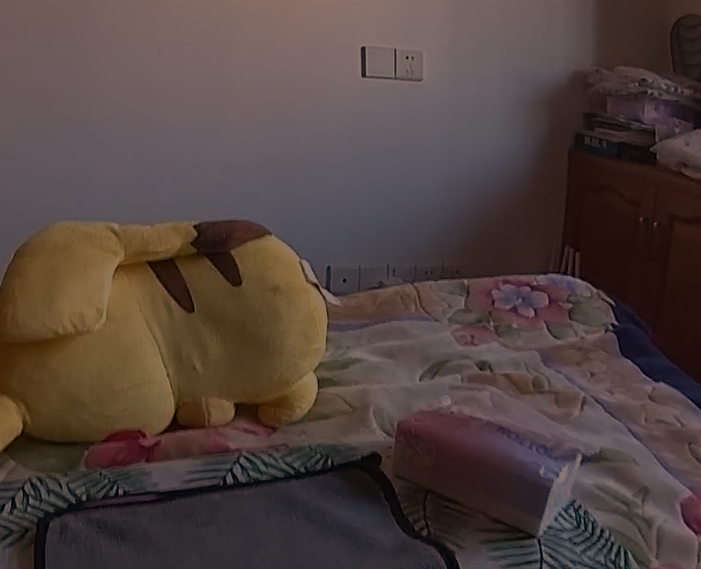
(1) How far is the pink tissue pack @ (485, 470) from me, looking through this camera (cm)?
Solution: roughly 56.3 cm
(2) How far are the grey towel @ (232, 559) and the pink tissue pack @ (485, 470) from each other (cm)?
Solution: roughly 22.8 cm
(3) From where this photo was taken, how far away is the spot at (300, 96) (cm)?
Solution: roughly 172.9 cm
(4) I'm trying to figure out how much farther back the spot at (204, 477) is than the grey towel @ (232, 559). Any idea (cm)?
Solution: roughly 12.3 cm
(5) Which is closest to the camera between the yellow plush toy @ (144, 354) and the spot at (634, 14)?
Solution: the yellow plush toy @ (144, 354)
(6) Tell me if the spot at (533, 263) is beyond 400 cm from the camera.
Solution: no
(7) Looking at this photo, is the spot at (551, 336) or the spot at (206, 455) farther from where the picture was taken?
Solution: the spot at (551, 336)
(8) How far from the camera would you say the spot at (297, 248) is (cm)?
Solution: roughly 183.8 cm
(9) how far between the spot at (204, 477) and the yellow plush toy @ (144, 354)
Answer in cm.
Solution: roughly 15.6 cm
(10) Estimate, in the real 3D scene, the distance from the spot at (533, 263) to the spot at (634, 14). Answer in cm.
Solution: roughly 90.6 cm
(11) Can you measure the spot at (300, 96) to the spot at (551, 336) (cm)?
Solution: roughly 98.0 cm
